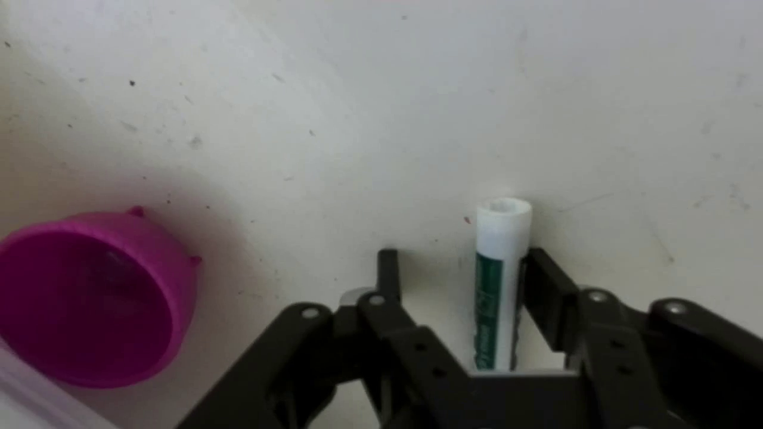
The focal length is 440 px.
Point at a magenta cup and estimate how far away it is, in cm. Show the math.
Pixel: (99, 271)
Edge pixels: (100, 213), (100, 387)
Apparent size = 387 - 213 = 174 px
Real size ≈ 5.8 cm
Depth = focal length × real size / apparent size = 440 × 5.8 / 174 = 14.7 cm
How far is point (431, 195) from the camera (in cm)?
15.8
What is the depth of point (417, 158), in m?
0.15
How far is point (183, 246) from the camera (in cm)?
16.3
